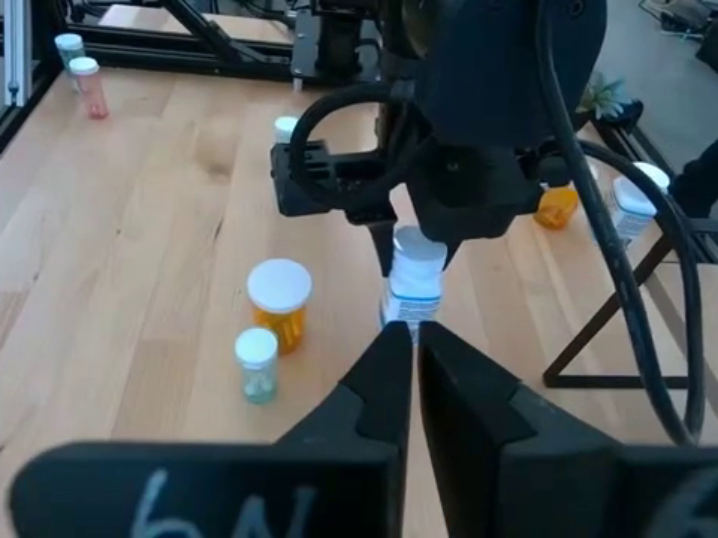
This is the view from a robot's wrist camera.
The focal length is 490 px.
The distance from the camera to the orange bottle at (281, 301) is 33.2 cm.
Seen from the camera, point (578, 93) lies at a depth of 17.2 cm.
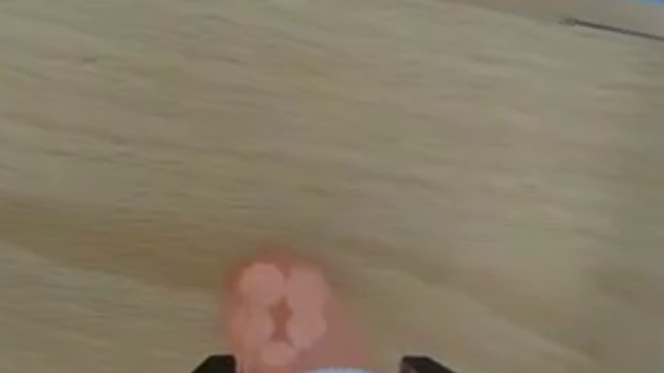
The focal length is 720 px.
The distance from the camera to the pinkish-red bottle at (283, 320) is 13.0 cm.
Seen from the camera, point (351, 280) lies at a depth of 14.3 cm.
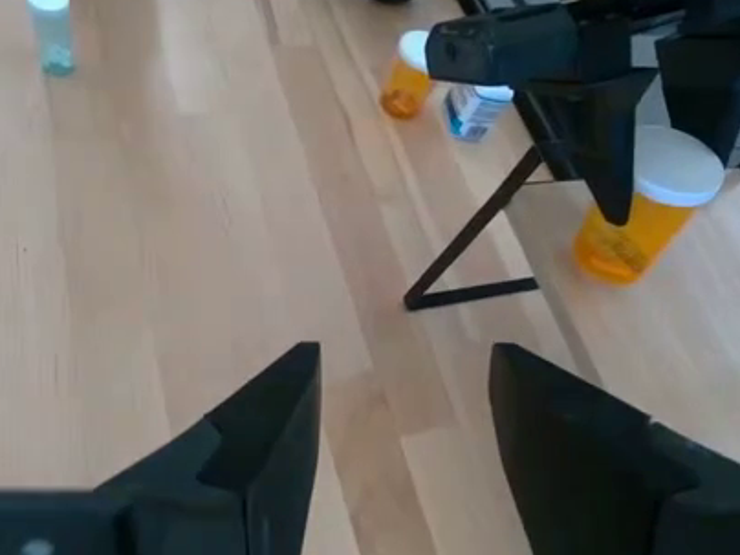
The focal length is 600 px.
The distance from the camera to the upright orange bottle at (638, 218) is 26.7 cm.
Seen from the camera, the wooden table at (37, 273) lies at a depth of 37.0 cm.
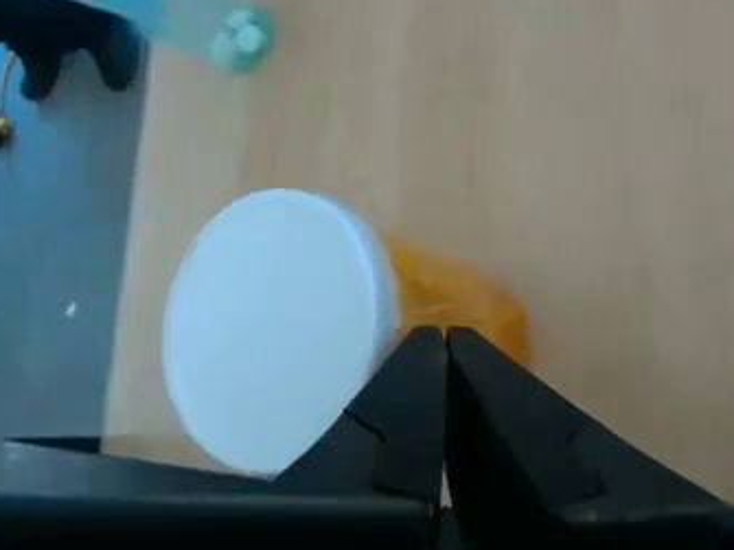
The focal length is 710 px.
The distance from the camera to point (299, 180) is 20.3 cm.
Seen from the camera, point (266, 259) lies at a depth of 12.0 cm.
